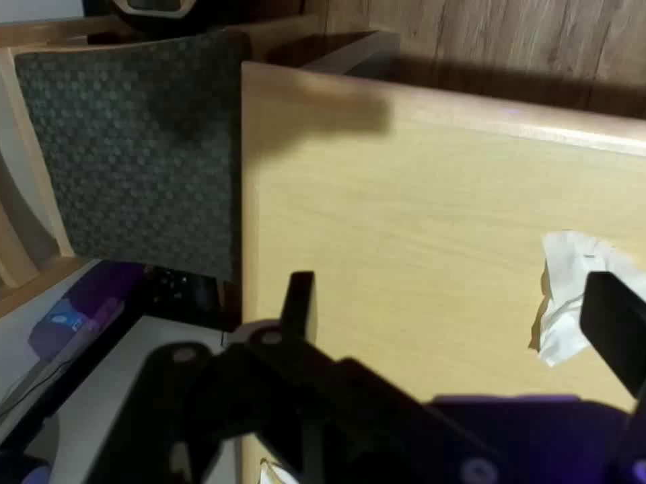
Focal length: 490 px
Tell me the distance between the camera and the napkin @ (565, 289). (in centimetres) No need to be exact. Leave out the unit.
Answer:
47
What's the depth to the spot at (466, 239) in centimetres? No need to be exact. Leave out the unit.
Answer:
48
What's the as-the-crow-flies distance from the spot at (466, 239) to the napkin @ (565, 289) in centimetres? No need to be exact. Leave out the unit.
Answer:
11
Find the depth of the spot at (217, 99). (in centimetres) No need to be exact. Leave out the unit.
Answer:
80
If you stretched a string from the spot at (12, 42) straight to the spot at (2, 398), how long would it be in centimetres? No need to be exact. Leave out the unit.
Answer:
81
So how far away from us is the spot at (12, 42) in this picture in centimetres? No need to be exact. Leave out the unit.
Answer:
88
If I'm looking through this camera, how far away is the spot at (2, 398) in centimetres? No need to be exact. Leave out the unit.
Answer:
121
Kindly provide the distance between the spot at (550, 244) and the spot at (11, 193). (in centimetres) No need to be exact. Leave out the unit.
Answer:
99
